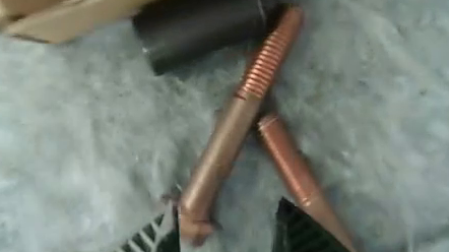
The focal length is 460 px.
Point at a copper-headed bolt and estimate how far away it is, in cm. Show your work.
Pixel: (235, 122)
Endpoints: (186, 237), (284, 12)
Span in the image = √((284 − 186)² + (237 − 12)²) = 245 px
Real span ≈ 7.2 cm
Distance = focal length × real span ÷ span in the image = 460 × 7.2 ÷ 245 = 13.5 cm
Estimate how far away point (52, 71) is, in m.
0.138
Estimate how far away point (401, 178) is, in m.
0.140
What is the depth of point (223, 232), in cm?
14.3
